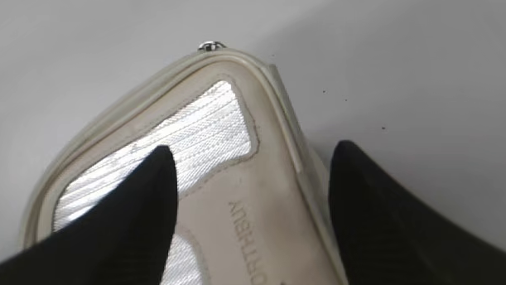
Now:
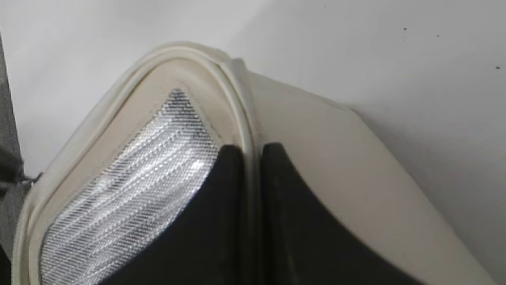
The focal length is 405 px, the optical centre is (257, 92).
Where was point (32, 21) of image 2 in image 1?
[12, 31]
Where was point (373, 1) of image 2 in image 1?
[319, 68]
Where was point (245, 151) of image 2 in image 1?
moved
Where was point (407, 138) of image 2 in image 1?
hidden
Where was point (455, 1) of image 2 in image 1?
[376, 79]
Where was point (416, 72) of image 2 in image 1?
[344, 124]
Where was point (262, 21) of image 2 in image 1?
hidden
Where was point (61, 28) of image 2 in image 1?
[42, 42]
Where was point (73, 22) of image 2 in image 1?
[55, 39]
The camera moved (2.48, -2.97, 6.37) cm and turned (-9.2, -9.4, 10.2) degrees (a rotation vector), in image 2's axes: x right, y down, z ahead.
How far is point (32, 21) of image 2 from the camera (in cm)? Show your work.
Match in image 1: (12, 31)
Lens distortion: small
With the camera's turn undone = (12, 31) rotated by (9.2, 9.4, -10.2) degrees = (78, 8)
Parallax in x = 78 - 32 = 46 px
Pixels from centre = 78 - 257 = -179 px
Depth = (focal length * move right - pixels from centre * move ahead) / parallax = (405 * 2.48 - (-179) * 6.37) / 46 = (1004.4 - (-1140.23)) / 46 = 2144.63 / 46 = 46.6 cm
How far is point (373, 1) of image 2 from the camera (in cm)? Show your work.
Match in image 1: (319, 68)
Lens distortion: small
With the camera's turn undone = (319, 68) rotated by (9.2, 9.4, -10.2) degrees = (380, -18)
Parallax in y = -18 - 1 = -19 px
Pixels from centre = -18 - 92 = -110 px
Depth = (focal length * move down - pixels from centre * move ahead) / parallax = (405 * (-2.97) - (-110) * 6.37) / (-19) = (-1202.85 - (-700.7)) / (-19) = -502.15 / (-19) = 26.4 cm
